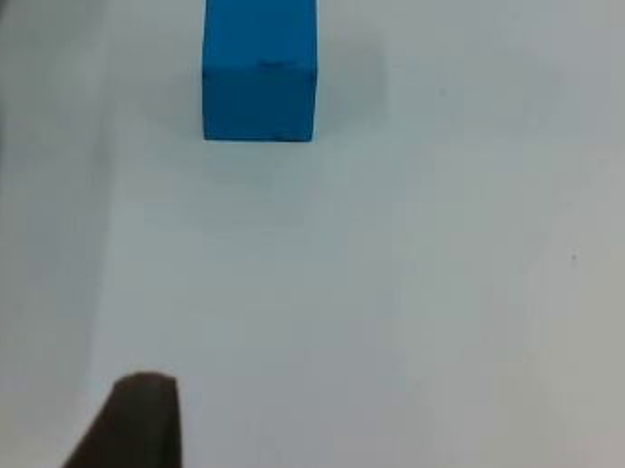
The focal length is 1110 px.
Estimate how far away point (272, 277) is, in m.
0.453
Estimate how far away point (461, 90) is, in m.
0.519
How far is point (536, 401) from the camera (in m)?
0.417
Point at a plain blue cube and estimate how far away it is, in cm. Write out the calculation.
Pixel: (257, 31)
Opposite edges: (203, 65), (316, 65)
Apparent size = 316 - 203 = 113 px
Actual size ~ 4.7 cm
Depth = focal length * actual size / apparent size = 1110 * 4.7 / 113 = 46.2 cm
